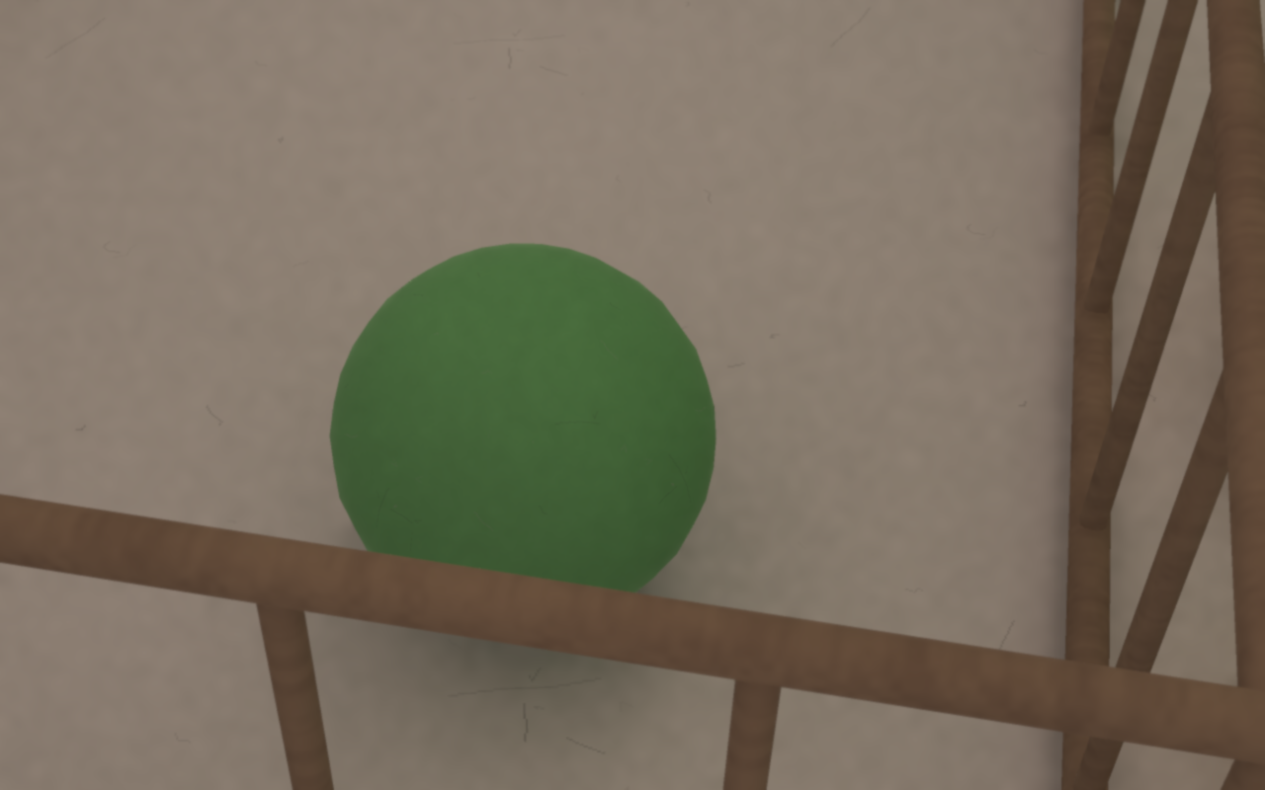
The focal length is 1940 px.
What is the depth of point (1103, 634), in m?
0.292
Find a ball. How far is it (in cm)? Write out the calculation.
Position in the image: (525, 421)
Opposite edges: (339, 379), (716, 438)
Apparent span = √((716 - 339)² + (438 - 379)²) = 382 px
Physical span ≈ 5.4 cm
Depth = focal length · physical span / apparent span = 1940 · 5.4 / 382 = 27.4 cm
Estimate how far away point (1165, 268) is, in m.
0.264
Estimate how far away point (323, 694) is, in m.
0.289
